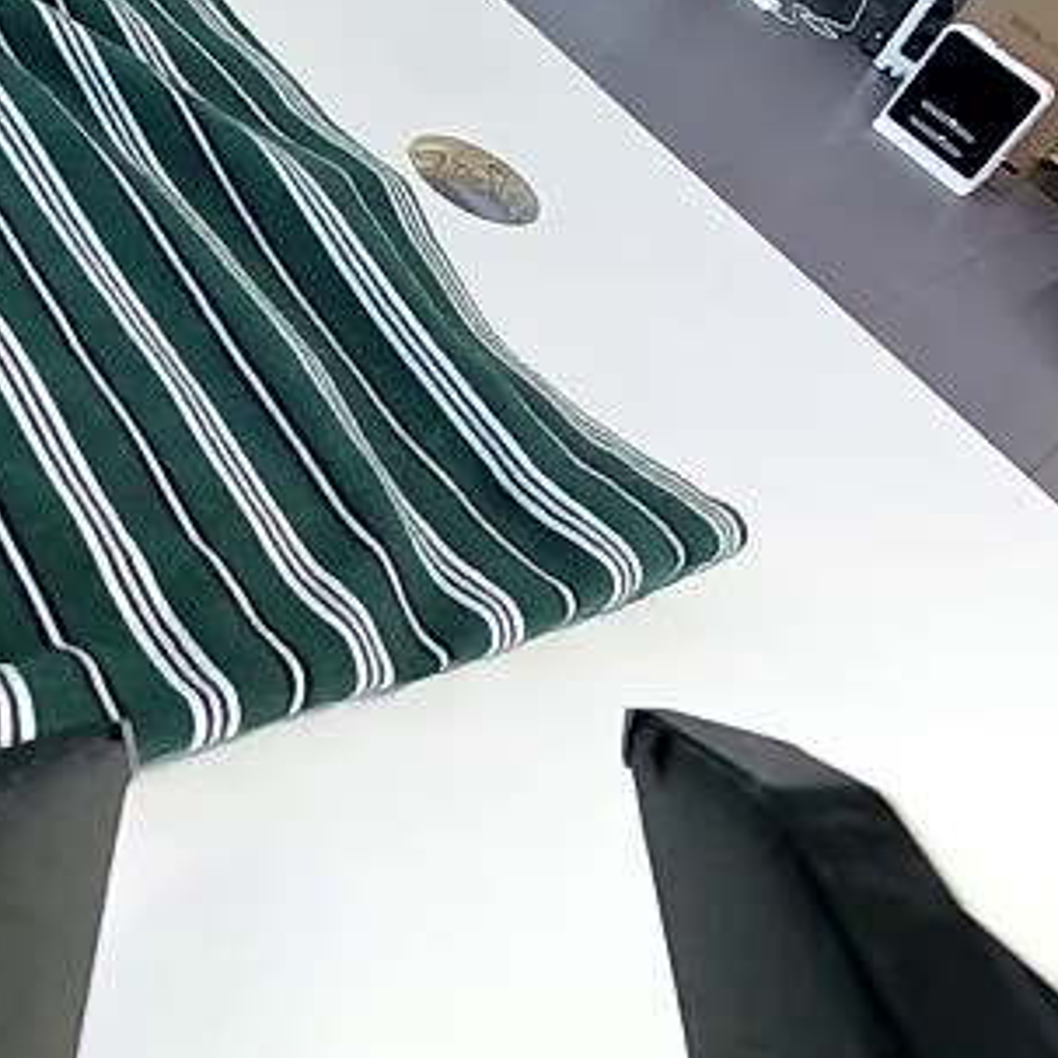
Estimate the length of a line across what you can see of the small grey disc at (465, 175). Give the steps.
True size ≈ 5.4 cm
Opposite edges: (406, 146), (540, 213)
Apparent size = √((540 − 406)² + (213 − 146)²) = 150 px
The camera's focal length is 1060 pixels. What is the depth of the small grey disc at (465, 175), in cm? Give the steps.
Distance from the camera = focal length × true size / apparent size = 1060 × 5.4 / 150 = 38.2 cm
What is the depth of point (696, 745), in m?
0.086
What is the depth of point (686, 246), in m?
0.420
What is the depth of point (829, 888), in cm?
6.6
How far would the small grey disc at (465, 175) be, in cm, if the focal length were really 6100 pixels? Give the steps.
Distance from the camera = focal length × true size / apparent size = 6100 × 5.4 / 150 = 219.6 cm
